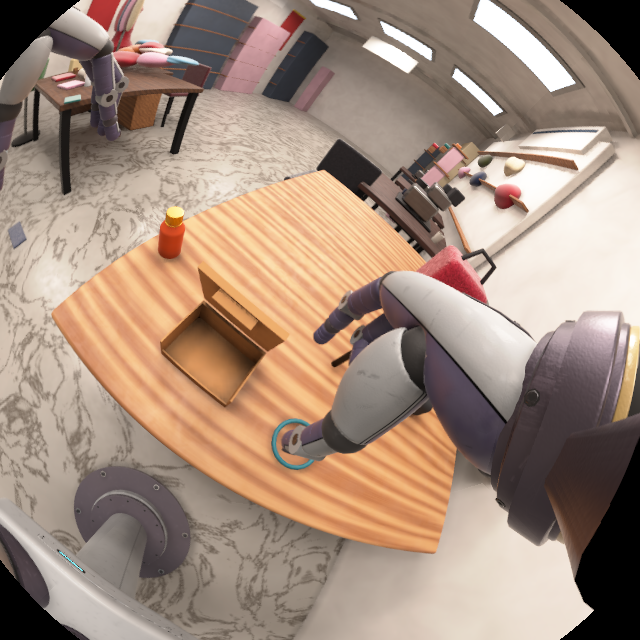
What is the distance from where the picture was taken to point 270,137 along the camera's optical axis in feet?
10.067

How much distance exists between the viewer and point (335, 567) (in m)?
0.827

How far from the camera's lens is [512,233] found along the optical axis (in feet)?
4.865

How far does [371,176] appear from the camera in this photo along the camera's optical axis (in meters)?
1.565

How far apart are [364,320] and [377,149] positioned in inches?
318.95

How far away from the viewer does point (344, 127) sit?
244.56 inches

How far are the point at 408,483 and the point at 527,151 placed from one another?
3.945m

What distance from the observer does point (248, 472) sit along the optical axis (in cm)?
36.8

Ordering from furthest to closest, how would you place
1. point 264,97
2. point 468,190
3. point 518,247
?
point 264,97 > point 468,190 > point 518,247

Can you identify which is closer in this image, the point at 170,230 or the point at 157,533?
the point at 170,230

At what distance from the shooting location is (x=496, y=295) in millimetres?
1402

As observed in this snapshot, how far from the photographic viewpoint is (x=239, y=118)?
2.970m

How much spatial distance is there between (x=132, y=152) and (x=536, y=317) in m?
3.449

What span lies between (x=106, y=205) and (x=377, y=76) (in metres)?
8.345

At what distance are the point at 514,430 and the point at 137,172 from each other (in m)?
2.444

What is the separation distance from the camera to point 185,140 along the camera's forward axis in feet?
6.256

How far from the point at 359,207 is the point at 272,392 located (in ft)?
3.754

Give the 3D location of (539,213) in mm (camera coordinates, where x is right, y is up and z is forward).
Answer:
(1805, 876, 1254)

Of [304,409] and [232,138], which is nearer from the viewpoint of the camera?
[304,409]

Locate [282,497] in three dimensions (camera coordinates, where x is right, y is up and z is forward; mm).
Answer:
(-72, -341, 372)

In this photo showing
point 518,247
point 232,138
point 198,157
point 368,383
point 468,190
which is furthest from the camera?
point 468,190

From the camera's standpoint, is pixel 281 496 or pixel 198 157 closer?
pixel 281 496

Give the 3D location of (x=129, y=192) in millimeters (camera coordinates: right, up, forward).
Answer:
(-1457, 975, 1251)
